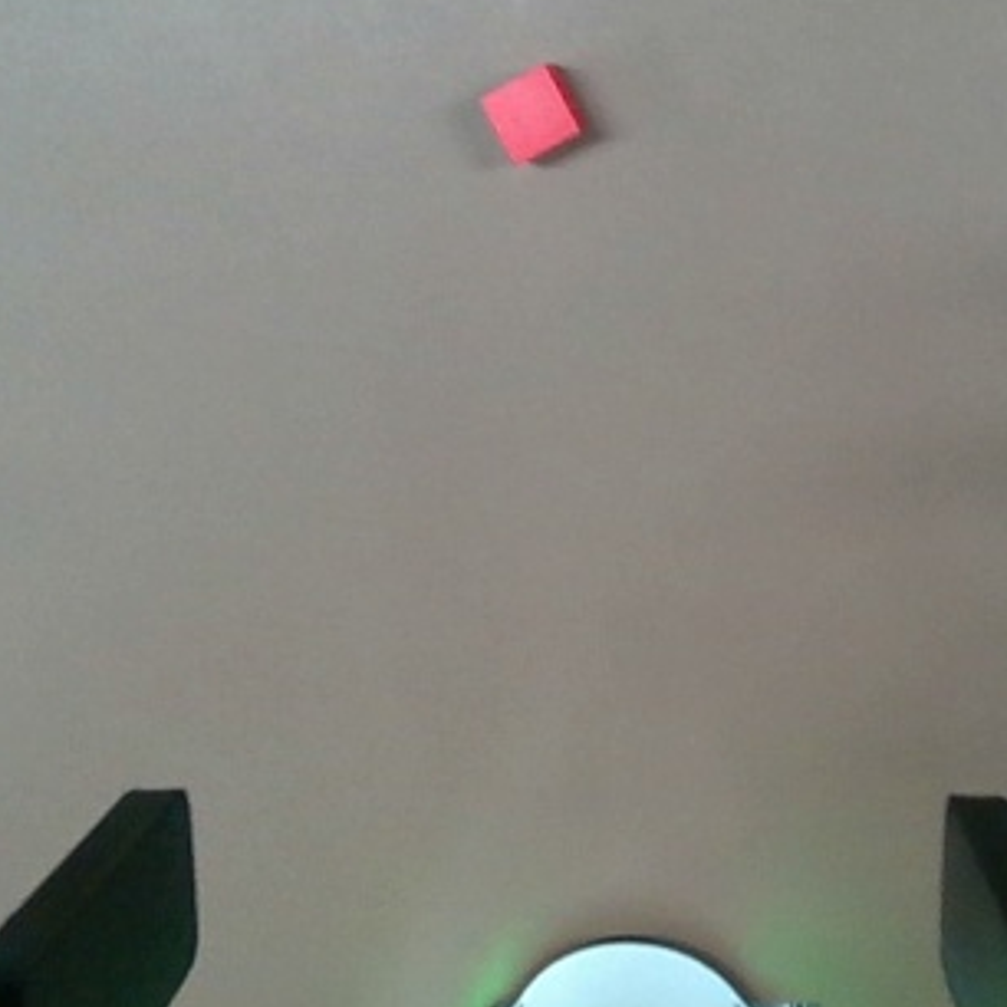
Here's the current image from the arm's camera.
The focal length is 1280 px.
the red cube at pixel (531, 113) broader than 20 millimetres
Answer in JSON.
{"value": true}
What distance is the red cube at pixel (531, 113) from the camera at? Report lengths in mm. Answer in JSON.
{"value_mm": 586}
